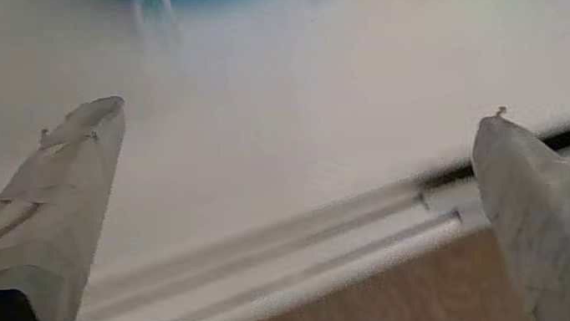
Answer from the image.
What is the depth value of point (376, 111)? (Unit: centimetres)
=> 27.2 centimetres.
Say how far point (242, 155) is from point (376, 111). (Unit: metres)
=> 0.078 metres.
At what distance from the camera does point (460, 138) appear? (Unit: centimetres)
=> 29.2 centimetres.
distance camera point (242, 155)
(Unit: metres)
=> 0.232 metres.
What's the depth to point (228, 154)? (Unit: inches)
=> 9.0 inches.
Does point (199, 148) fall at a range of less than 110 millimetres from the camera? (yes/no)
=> No.
